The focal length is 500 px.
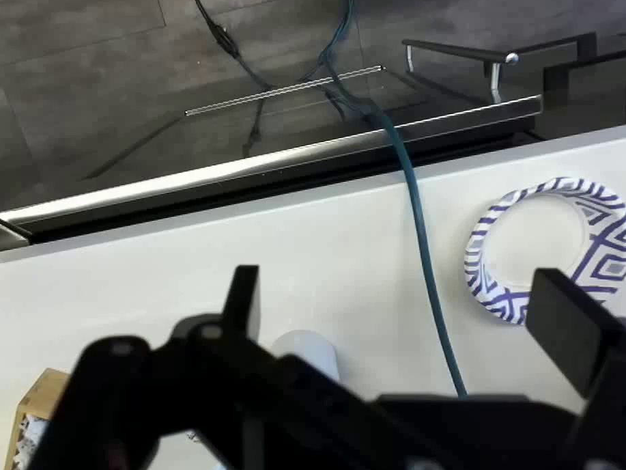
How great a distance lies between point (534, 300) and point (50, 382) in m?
0.534

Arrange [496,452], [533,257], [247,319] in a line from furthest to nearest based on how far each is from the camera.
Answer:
[533,257]
[247,319]
[496,452]

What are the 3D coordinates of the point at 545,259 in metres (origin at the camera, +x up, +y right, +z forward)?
(-0.025, 0.228, 0.499)

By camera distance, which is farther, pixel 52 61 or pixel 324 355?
pixel 52 61

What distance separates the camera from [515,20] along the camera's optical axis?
1.339m

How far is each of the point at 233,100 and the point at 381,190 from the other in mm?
933

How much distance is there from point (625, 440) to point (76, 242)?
1.699 ft

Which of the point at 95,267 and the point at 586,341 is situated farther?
the point at 95,267

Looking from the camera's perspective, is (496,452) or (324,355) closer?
(496,452)

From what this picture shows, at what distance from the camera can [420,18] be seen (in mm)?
1329

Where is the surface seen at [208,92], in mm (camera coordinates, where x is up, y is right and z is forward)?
(385, -283, 1346)

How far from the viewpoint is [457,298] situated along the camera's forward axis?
0.519 m

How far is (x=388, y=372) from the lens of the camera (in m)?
0.557

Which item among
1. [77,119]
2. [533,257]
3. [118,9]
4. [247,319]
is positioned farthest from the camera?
[77,119]

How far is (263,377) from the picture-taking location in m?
0.092

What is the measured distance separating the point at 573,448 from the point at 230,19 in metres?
1.388

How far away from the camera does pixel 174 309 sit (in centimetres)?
52.7

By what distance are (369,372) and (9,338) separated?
39.9 cm

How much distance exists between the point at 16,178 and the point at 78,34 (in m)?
0.417

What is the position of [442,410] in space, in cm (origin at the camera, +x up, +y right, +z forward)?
(-3.3, 2.4, 9.4)

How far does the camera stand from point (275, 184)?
523 mm

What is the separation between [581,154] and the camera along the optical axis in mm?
461

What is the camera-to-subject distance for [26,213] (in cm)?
51.3
